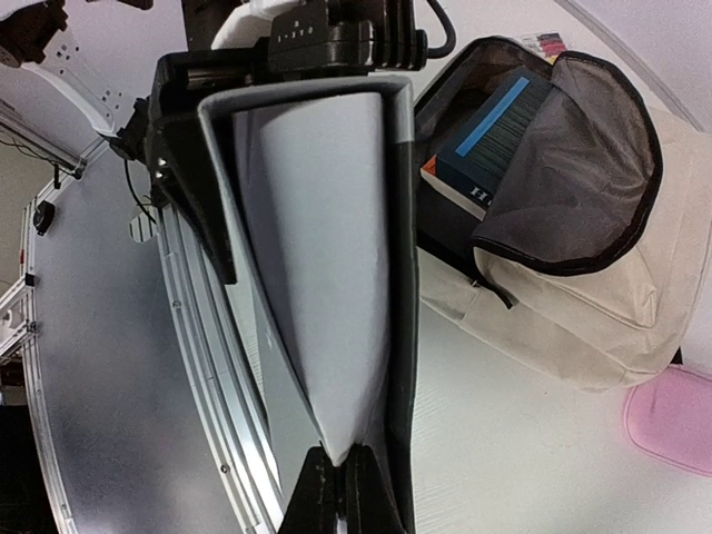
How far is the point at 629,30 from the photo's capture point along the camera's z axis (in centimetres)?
42.2

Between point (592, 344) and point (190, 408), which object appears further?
point (190, 408)

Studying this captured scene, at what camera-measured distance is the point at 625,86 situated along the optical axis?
273 millimetres

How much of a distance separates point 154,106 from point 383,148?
0.14 metres

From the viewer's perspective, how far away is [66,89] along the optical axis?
35.8cm

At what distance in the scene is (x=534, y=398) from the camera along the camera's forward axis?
0.37 metres

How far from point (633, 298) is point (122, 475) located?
716mm

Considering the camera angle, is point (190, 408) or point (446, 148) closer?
point (446, 148)

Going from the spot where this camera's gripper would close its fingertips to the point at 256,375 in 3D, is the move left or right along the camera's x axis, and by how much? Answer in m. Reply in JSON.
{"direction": "left", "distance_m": 0.120}

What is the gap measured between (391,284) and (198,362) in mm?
470

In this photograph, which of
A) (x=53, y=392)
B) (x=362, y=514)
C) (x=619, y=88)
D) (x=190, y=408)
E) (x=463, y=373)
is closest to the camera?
(x=362, y=514)

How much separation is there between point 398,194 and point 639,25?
659 millimetres

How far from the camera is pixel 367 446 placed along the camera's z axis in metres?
0.09

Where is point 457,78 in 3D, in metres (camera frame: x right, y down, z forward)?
(0.134, -0.232, 0.418)

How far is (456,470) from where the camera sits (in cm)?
37.1

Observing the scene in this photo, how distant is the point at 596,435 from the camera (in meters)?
0.33

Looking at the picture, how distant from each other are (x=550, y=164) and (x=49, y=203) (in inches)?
38.92

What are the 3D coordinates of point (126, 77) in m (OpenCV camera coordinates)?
(-0.439, -0.378, 0.607)

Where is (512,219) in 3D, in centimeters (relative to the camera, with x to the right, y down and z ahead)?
(13.9, -4.1, 30.3)

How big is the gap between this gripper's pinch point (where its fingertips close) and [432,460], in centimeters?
34.2

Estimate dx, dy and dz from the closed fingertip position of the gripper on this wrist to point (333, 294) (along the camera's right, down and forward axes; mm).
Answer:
(-5, -46, -12)

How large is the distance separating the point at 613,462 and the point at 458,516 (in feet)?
0.61

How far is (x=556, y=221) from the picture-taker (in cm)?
28.3

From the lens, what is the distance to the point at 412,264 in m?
0.08

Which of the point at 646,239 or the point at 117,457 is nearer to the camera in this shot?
the point at 646,239

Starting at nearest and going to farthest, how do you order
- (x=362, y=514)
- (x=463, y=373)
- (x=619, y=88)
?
(x=362, y=514)
(x=619, y=88)
(x=463, y=373)

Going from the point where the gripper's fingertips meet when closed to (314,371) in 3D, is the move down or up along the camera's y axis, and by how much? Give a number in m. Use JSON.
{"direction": "up", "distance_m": 0.029}
